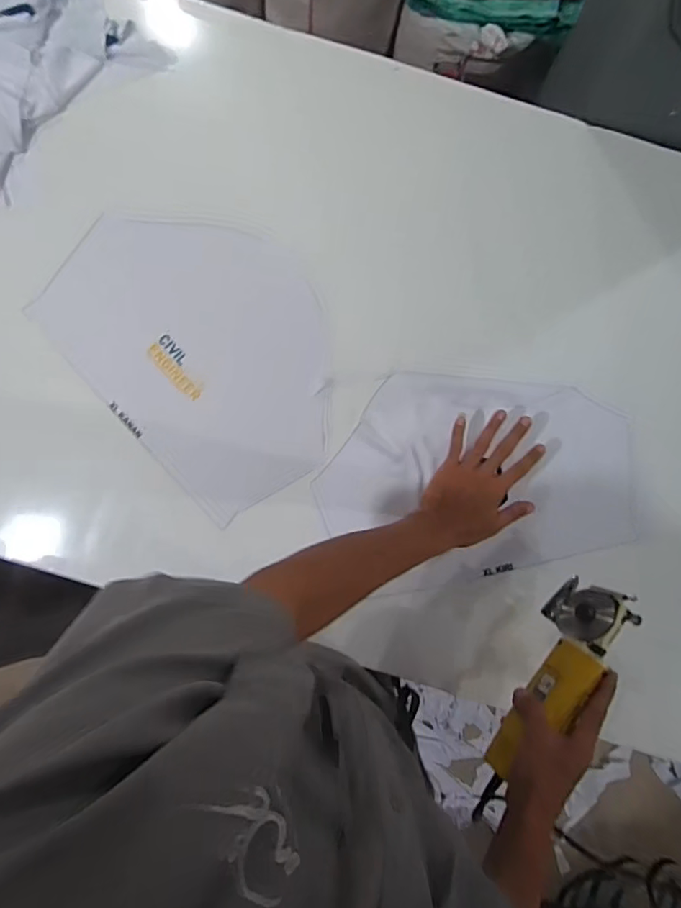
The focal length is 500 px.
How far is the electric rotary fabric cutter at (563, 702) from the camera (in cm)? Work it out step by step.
Edges: (625, 594), (472, 821)
True size across the view ≈ 31.4 cm
Apparent size = sqrt((625 - 472)^2 + (821 - 594)^2) = 274 px
Depth = focal length * true size / apparent size = 500 * 31.4 / 274 = 57.3 cm
